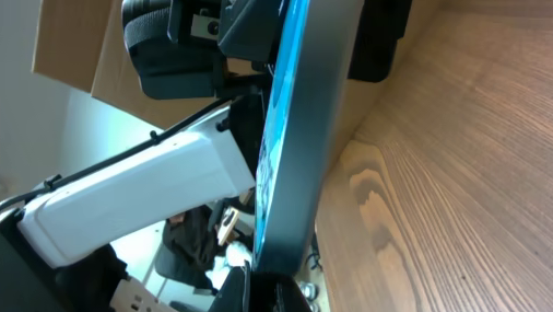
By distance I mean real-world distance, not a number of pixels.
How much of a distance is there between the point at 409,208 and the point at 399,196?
39 millimetres

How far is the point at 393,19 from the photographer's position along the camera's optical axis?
149mm

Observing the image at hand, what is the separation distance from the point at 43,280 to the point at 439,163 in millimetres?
494

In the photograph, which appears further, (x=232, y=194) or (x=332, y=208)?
(x=332, y=208)

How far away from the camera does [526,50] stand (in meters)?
0.45

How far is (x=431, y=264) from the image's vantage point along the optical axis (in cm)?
45.9

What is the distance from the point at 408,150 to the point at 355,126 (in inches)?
9.53

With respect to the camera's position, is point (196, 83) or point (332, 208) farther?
point (332, 208)

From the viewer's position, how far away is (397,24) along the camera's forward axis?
0.15 m

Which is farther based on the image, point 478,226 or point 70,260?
point 478,226

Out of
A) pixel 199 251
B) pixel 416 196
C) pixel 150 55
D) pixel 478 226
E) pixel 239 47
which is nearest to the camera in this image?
pixel 239 47

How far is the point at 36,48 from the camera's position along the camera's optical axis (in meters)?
0.78

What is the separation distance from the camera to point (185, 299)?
9.360 feet

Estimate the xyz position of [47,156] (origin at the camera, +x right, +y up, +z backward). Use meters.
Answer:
(-1.999, 0.000, -2.998)

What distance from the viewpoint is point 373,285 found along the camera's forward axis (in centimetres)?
54.9

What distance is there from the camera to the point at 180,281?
2.75 metres

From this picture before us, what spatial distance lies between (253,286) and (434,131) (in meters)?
0.54

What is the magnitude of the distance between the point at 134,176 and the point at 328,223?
58.3 centimetres

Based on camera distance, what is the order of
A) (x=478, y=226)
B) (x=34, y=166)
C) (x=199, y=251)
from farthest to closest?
(x=34, y=166), (x=199, y=251), (x=478, y=226)

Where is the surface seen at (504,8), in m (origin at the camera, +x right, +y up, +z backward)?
(0.333, 0.216, -0.526)

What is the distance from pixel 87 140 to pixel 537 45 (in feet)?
10.43

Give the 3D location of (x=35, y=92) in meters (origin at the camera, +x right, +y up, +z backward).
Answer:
(-1.967, 0.517, -2.789)

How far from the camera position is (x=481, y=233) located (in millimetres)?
407
